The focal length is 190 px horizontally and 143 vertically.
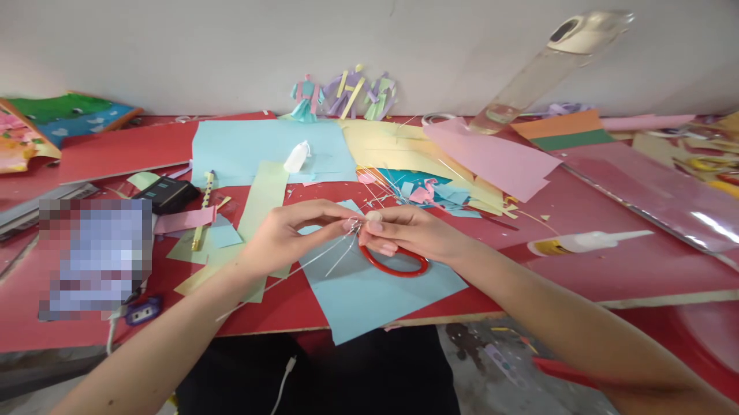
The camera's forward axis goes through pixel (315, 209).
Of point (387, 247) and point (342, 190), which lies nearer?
point (387, 247)

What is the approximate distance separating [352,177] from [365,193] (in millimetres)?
51

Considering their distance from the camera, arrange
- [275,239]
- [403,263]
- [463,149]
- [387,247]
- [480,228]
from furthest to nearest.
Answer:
[463,149] > [480,228] > [403,263] > [387,247] > [275,239]

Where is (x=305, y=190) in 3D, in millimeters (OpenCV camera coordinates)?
(-18, -44, 321)

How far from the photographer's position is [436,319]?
21.3 cm

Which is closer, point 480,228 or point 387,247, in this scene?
point 387,247

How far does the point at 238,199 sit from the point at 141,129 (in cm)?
31.0

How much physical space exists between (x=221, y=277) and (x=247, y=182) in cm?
21.2

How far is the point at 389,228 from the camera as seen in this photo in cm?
17.6

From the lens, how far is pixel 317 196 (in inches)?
12.37

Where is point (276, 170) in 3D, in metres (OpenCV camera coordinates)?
(-0.071, -0.096, 0.342)

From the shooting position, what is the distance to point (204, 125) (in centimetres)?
38.6

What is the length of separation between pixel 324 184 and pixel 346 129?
211 mm

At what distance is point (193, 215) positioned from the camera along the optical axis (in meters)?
0.278

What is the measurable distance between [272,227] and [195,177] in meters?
0.260

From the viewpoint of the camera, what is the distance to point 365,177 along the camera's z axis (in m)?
0.340

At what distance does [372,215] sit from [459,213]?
0.685 feet

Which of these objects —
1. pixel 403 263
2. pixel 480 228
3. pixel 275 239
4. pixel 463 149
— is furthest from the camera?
pixel 463 149

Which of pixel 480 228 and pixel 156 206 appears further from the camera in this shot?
pixel 480 228

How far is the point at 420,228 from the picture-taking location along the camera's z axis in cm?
17.7

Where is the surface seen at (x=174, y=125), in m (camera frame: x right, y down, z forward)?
(-0.291, -0.233, 0.385)

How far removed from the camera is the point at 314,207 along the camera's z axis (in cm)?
16.9

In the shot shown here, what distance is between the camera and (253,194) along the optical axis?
1.022 ft
